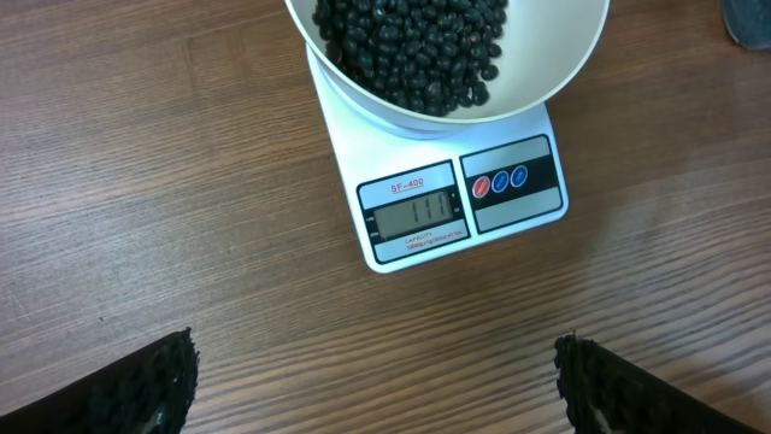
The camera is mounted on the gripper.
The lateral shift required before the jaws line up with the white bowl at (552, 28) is ninety-seven millimetres right.
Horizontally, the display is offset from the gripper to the right.
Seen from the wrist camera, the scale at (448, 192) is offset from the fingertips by forty-two millimetres right.
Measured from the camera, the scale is two hundred sixty-five millimetres away.
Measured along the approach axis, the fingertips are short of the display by one hundred sixty-eight millimetres.
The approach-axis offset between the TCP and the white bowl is one hundred eighty-two millimetres.
